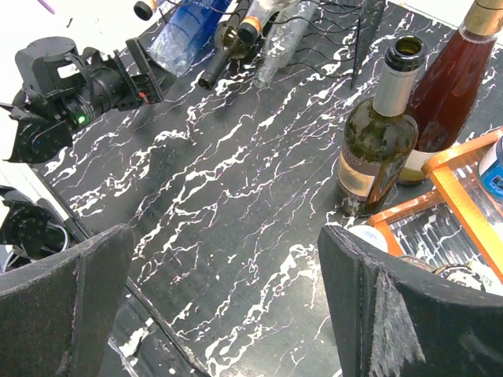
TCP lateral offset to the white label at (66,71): left by 216 mm
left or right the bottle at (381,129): right
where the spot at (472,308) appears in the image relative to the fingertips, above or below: below
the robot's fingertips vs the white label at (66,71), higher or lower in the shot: lower
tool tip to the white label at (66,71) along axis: 318 mm
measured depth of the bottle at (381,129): 325 mm
